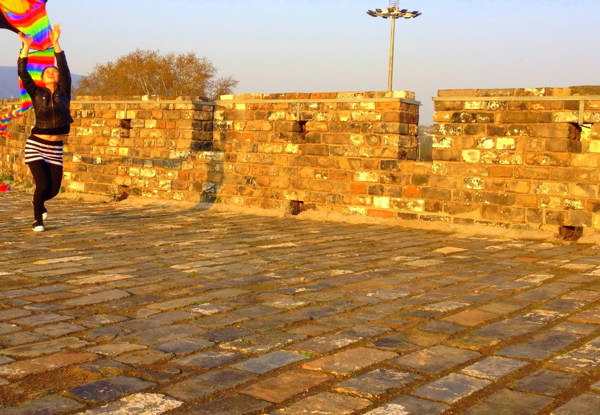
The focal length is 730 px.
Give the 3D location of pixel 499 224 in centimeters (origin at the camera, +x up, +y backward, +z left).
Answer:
(-21, -891, -240)

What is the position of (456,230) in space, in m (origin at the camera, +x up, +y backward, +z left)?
(-0.28, -9.18, -1.94)

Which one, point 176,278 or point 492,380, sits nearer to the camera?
point 492,380

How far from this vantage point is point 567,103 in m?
8.34

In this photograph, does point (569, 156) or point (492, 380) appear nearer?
point (492, 380)

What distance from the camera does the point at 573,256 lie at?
7.26 m

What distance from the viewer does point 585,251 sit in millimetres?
7611

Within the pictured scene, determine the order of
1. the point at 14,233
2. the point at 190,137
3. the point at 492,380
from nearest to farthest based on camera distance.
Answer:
the point at 492,380 < the point at 14,233 < the point at 190,137

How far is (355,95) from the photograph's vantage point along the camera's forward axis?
9958 mm

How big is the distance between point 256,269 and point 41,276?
1739 millimetres

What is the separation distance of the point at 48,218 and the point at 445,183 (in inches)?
205

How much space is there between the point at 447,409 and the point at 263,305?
1982mm

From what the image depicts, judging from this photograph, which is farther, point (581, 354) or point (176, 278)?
point (176, 278)

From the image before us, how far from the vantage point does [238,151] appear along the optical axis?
11222mm

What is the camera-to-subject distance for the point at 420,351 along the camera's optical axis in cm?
388

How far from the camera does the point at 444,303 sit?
4997 mm

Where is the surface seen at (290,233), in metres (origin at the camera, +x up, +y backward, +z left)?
(-0.31, -8.74, 0.12)

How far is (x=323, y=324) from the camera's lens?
440cm

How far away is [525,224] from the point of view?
28.7ft

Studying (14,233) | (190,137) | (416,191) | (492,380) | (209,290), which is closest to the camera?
(492,380)

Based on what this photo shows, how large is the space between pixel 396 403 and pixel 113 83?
59.3 meters

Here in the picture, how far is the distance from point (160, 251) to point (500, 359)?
13.2ft

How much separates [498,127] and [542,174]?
77 cm
